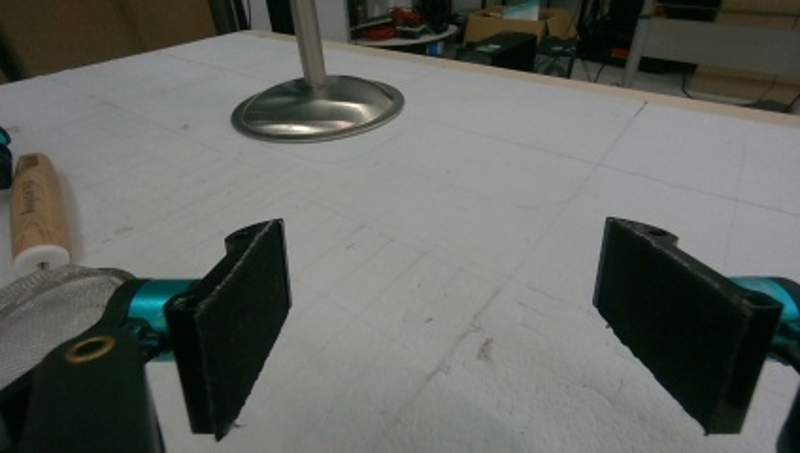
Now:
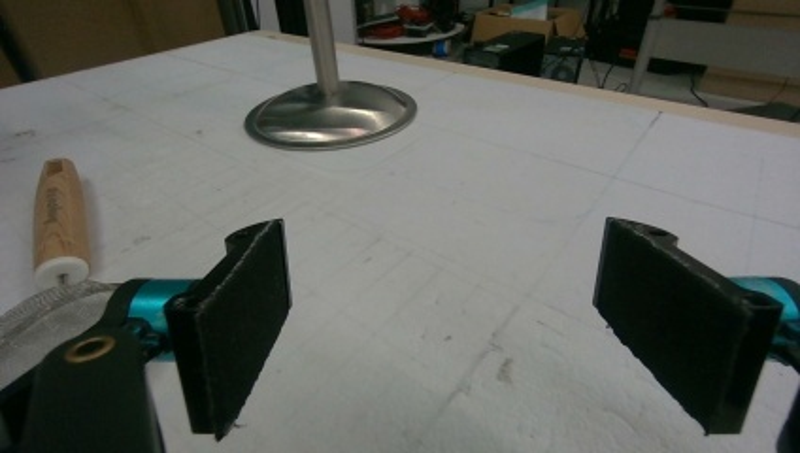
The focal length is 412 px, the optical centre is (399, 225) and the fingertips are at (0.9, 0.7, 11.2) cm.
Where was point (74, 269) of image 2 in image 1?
[54, 258]
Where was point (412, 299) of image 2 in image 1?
[394, 283]
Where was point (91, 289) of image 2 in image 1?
[73, 273]
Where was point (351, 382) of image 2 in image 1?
[331, 363]
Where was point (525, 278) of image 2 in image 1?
[507, 261]
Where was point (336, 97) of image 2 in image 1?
[323, 90]
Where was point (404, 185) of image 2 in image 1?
[389, 175]
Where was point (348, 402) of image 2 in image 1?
[326, 383]
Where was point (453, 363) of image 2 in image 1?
[434, 344]
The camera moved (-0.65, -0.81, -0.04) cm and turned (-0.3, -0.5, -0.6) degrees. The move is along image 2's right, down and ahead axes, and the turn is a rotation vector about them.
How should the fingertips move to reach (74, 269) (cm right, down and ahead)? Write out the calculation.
Match in image 1: (54, 258)
Lens distortion: small
Without the rotation = (54, 258) rotated by (0.3, 0.5, 0.6) degrees = (60, 252)
Disparity in y = 252 - 269 = -17 px
Pixels from centre = 252 - 225 = 27 px
Depth = (focal length · move down - pixels from centre · move ahead) / disparity = (412 · (-0.81) - 27 · (-0.04)) / (-17) = (-333.72 - (-1.08)) / (-17) = -332.64 / (-17) = 19.6 cm
Right of the camera ≈ -15.7 cm
Down from the camera ≈ 2.1 cm
Offset = (right, down, depth) - fingertips = (-15.7, 2.1, 19.6) - (0.9, 0.7, 11.2) = (-16.6, 1.4, 8.4) cm
Between the fingers? no
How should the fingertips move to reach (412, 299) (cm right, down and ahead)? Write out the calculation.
Match in image 1: (394, 283)
Lens distortion: small
Without the rotation = (394, 283) rotated by (0.3, 0.5, 0.6) degrees = (397, 281)
Disparity in y = 281 - 299 = -18 px
Pixels from centre = 281 - 225 = 56 px
Depth = (focal length · move down - pixels from centre · move ahead) / disparity = (412 · (-0.81) - 56 · (-0.04)) / (-18) = (-333.72 - (-2.24)) / (-18) = -331.48 / (-18) = 18.4 cm
Right of the camera = (x - centre x) · depth / focal length = (412 - 399) · 18.4 / 412 = 0.6 cm
Down from the camera = (y - centre y) · depth / focal length = (299 - 225) · 18.4 / 412 = 3.3 cm
Offset = (right, down, depth) - fingertips = (0.6, 3.3, 18.4) - (0.9, 0.7, 11.2) = (-0.3, 2.6, 7.2) cm
Between the fingers? no
